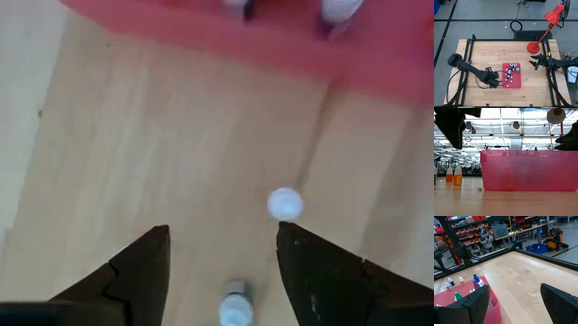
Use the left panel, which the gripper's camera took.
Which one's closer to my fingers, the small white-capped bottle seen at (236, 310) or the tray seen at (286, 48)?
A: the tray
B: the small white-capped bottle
B
